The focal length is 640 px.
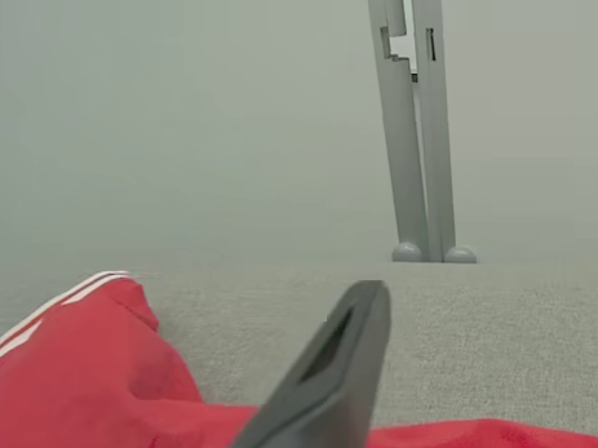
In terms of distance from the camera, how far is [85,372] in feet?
0.964

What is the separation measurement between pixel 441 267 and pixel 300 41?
1.281 ft

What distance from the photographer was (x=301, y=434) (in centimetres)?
8.3

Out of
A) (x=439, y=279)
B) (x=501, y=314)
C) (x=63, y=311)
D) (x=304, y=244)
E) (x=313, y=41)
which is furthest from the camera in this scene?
(x=304, y=244)

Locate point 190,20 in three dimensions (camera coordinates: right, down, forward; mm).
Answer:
(-117, -233, 800)

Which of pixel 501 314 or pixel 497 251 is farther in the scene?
pixel 497 251

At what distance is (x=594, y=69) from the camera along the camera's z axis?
63.3 cm

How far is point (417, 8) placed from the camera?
27.01 inches

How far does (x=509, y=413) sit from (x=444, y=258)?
50.9cm

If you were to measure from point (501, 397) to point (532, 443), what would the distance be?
0.054 metres

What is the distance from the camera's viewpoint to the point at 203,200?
2.949 feet

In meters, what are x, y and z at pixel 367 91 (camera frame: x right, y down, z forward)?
(0.079, -0.155, 0.756)

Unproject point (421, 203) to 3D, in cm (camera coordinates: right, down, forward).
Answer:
(15.0, -2.7, 78.9)

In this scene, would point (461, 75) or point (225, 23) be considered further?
point (225, 23)

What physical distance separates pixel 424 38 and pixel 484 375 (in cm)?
47.0

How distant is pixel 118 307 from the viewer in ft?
1.127

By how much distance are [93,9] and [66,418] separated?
2.175 ft

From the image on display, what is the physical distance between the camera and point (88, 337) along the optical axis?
12.54 inches

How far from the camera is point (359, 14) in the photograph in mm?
724

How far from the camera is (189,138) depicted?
0.868 metres

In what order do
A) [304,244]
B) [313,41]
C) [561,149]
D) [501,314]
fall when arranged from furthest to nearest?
[304,244] → [313,41] → [561,149] → [501,314]

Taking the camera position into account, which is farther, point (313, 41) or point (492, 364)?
point (313, 41)

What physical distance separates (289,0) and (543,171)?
1.119 ft
